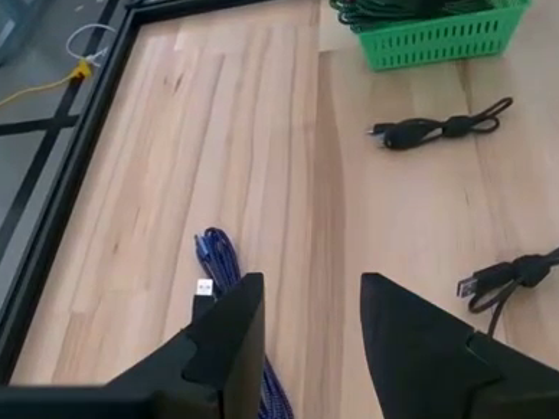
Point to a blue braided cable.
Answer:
[221,258]

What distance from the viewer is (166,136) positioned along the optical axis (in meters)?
0.497

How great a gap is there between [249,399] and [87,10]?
2810mm

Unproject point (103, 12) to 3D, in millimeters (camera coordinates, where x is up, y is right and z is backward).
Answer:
(1028, -921, -2419)

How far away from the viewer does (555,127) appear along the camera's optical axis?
39.0 centimetres

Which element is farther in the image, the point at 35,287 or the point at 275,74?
the point at 275,74

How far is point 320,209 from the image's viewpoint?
0.399 meters

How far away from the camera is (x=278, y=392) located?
31.8 centimetres

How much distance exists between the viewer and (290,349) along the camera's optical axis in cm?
33.8

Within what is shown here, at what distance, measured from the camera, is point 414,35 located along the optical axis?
0.430 metres

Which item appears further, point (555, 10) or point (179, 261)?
point (555, 10)

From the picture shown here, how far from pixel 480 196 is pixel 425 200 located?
0.042m

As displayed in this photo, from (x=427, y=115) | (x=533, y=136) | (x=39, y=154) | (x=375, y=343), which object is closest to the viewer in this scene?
(x=375, y=343)

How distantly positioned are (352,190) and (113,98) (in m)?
0.325

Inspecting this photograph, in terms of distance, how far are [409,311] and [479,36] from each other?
419 millimetres

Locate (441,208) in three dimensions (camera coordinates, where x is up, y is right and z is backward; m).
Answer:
(0.001, 0.129, -0.372)

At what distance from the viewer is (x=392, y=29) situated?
1.394 feet

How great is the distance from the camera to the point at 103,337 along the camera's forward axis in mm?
380
